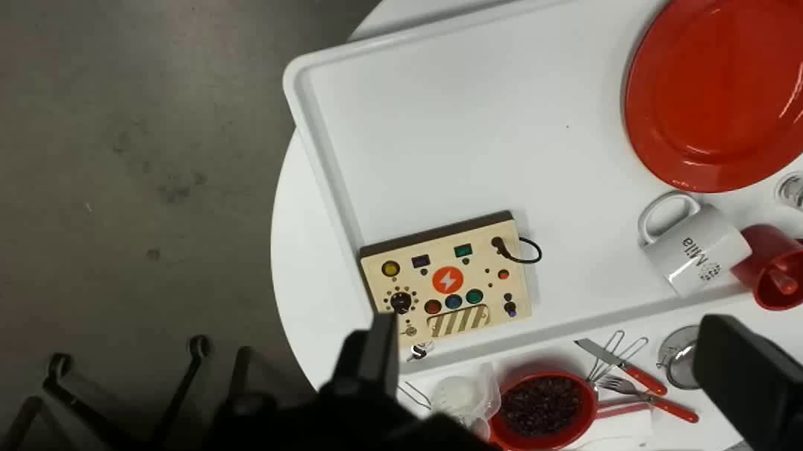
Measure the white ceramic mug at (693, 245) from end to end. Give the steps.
Real span ≈ 12.0 cm
Edge pixels: (658, 198), (717, 277)
Span in the image = sqrt((717 - 658)^2 + (277 - 198)^2) = 99 px
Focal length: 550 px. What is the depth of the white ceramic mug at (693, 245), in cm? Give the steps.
Depth = focal length * real span / span in the image = 550 * 12.0 / 99 = 66.7 cm
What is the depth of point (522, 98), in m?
0.616
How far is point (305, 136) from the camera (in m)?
0.596
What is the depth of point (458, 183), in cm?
66.1
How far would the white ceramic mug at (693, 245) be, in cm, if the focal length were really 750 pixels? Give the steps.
Depth = focal length * real span / span in the image = 750 * 12.0 / 99 = 90.9 cm
